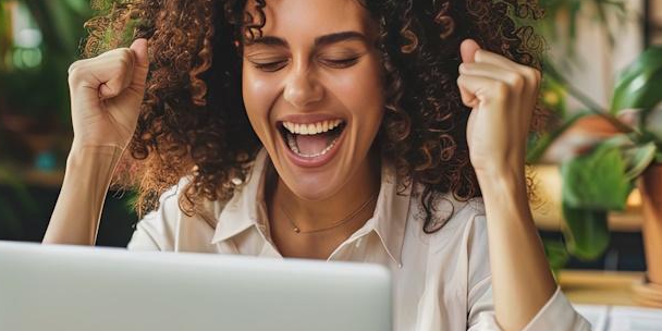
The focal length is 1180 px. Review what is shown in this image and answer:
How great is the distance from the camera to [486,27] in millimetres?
1523

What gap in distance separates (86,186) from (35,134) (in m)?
3.20

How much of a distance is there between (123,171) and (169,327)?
2.70ft

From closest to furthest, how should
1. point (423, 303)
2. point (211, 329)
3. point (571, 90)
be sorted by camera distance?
point (211, 329), point (423, 303), point (571, 90)

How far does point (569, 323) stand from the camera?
1.23m

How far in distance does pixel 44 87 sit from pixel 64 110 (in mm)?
1254

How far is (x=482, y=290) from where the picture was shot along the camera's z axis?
1422 mm

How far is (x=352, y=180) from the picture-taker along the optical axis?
1.56 metres

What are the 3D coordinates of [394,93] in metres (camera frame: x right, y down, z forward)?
(0.08, -0.09, 1.46)

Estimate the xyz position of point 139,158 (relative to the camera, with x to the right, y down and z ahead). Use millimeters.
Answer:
(-275, -10, 1680)

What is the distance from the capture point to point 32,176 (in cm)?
432

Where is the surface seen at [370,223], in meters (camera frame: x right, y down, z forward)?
(0.05, 0.07, 1.47)

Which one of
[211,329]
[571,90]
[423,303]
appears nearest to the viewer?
[211,329]

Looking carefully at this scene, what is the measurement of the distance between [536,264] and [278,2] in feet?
1.48

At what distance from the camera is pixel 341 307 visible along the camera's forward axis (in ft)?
2.98

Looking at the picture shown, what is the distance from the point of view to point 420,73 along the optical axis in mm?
1507

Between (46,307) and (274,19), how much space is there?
1.86 feet

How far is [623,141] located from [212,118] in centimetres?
82

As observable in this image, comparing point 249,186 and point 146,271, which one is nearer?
point 146,271

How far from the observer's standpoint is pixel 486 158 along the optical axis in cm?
124

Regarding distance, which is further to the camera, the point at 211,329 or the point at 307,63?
the point at 307,63

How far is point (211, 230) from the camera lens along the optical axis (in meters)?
1.58

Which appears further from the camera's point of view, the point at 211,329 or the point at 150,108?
the point at 150,108
